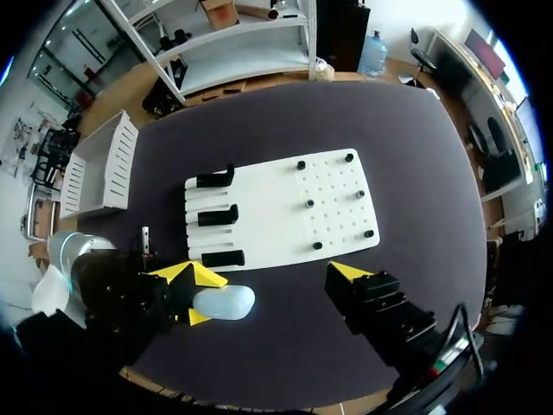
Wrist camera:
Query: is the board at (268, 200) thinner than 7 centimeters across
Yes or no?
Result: no
